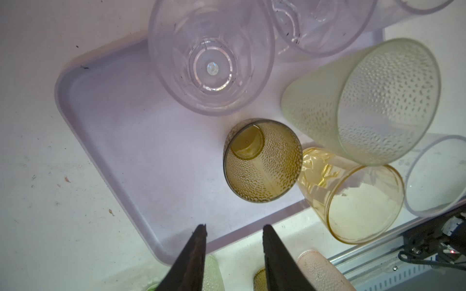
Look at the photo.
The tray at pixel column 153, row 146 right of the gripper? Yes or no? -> No.
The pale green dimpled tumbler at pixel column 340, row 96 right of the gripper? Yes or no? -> Yes.
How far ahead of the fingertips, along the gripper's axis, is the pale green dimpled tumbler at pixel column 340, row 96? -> 4.1cm.
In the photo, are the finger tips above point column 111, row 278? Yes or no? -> Yes.
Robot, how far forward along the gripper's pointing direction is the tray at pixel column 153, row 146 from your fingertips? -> The tray at pixel column 153, row 146 is 12.0cm ahead.
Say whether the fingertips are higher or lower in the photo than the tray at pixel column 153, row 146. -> In the photo, the fingertips appear lower than the tray at pixel column 153, row 146.
